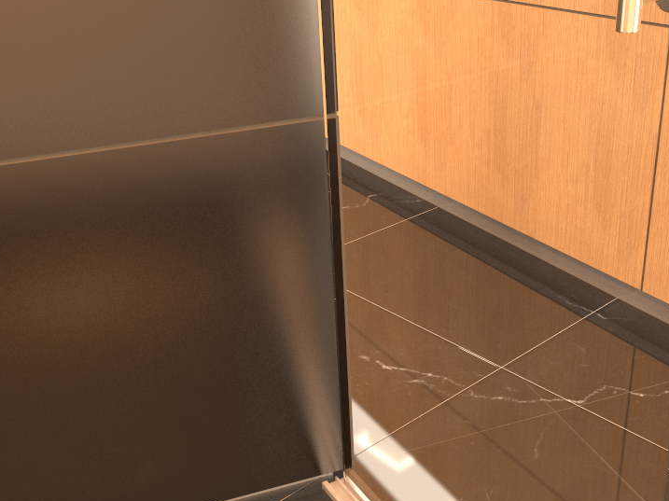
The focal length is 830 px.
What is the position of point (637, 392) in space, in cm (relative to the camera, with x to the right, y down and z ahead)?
(39, 18, 107)

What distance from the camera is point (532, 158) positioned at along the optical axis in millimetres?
1127

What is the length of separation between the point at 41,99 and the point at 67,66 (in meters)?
0.07

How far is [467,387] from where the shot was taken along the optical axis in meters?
1.42

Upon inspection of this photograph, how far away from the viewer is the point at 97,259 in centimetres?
160

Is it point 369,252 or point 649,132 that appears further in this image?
point 369,252

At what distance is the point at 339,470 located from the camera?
82.3 inches

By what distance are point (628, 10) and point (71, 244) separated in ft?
3.66

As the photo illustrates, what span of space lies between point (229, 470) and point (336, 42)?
997 mm

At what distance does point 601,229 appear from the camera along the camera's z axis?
1.05m

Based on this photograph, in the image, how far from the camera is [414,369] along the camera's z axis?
5.14ft

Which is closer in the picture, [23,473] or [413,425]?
[413,425]

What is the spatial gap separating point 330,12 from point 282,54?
13 cm

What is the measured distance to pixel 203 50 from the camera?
4.96 ft

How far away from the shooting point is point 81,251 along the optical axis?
1585mm

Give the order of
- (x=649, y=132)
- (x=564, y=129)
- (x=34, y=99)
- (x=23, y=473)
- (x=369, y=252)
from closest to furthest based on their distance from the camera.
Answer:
(x=649, y=132) < (x=564, y=129) < (x=34, y=99) < (x=369, y=252) < (x=23, y=473)

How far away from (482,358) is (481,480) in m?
0.24

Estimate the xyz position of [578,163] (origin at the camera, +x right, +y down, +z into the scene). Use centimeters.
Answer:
(31, -11, 105)

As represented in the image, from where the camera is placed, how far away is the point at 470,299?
4.41 ft

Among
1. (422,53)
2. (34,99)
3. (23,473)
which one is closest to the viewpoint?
(422,53)

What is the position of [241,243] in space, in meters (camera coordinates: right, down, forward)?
(-0.19, -0.02, 1.69)

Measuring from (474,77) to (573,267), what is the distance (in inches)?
12.1
